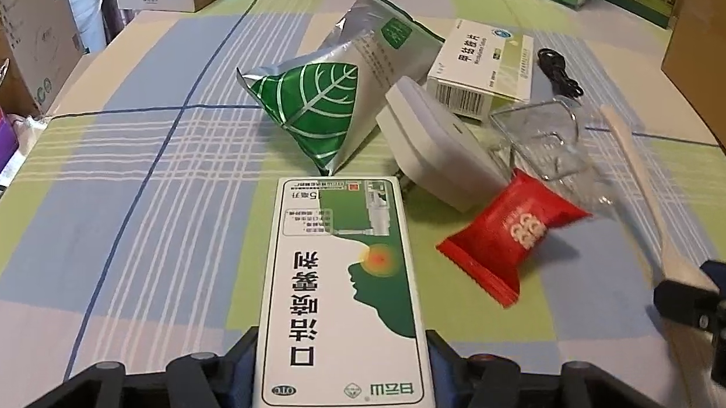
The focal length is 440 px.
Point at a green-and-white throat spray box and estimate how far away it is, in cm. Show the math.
Position in the image: (345, 293)
Edge pixels: (261, 313), (420, 311)
Span in the image = √((420 - 261)² + (313 - 311)²) = 159 px
Physical span ≈ 5.4 cm
Distance = focal length · physical span / span in the image = 440 · 5.4 / 159 = 14.9 cm
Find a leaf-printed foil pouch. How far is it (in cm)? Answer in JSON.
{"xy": [313, 106], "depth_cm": 24.6}
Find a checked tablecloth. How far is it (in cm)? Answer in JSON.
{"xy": [121, 223], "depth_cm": 22.5}
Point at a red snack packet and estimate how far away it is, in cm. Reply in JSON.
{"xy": [514, 235], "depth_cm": 18.6}
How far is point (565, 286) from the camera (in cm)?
19.8
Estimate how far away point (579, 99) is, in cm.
31.2
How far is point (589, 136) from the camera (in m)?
0.280
